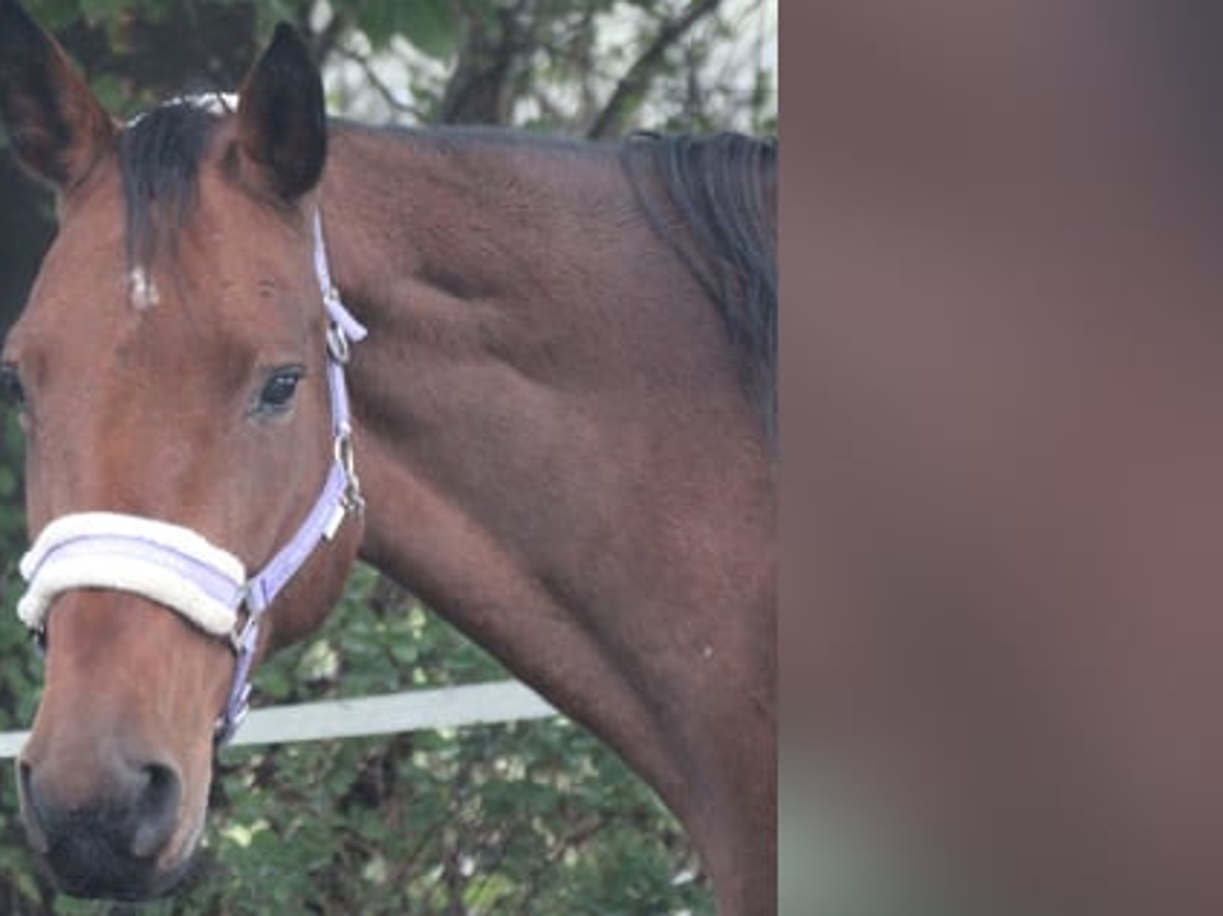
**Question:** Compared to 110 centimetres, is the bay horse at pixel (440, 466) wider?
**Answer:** no

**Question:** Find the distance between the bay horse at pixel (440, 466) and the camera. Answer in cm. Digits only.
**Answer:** 292

